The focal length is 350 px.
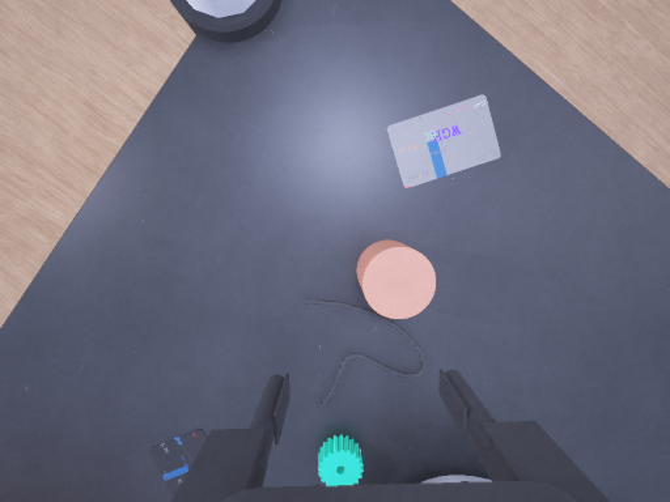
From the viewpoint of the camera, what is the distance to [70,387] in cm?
31.5

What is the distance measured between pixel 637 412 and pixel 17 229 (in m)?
1.642

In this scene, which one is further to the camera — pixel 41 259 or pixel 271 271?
pixel 41 259

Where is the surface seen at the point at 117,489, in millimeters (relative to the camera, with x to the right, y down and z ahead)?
(-205, 225, 328)

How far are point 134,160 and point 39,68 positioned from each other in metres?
1.267

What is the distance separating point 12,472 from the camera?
1.063ft

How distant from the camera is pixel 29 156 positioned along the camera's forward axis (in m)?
1.167

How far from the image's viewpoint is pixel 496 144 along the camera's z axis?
29.4 centimetres

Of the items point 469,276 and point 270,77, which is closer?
point 270,77

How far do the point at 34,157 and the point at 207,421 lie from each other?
4.314ft

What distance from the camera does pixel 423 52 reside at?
0.932 ft

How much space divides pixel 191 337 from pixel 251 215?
0.403 feet

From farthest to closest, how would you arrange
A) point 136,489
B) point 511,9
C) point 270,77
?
point 511,9 → point 136,489 → point 270,77

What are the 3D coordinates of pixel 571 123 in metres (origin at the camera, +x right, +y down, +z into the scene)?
(0.199, -0.107, 0.293)

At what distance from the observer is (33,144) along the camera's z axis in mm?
1163

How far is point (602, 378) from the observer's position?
32.3 cm

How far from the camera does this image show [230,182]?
294mm
